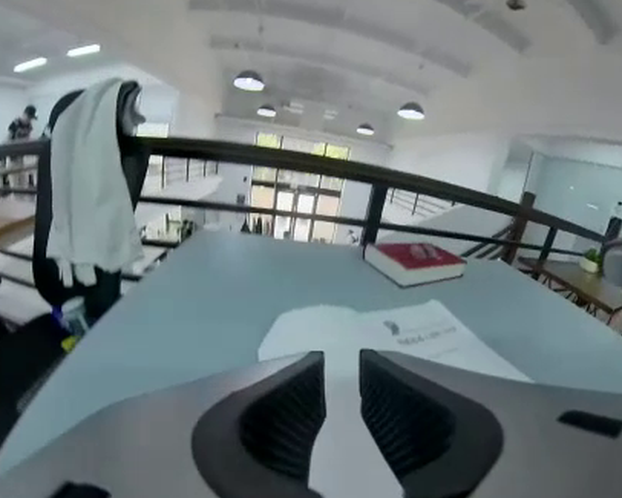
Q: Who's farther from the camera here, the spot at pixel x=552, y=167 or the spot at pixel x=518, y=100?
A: the spot at pixel x=552, y=167
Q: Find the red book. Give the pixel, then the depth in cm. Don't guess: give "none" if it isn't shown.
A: x=415, y=262, 54cm
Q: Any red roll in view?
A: no
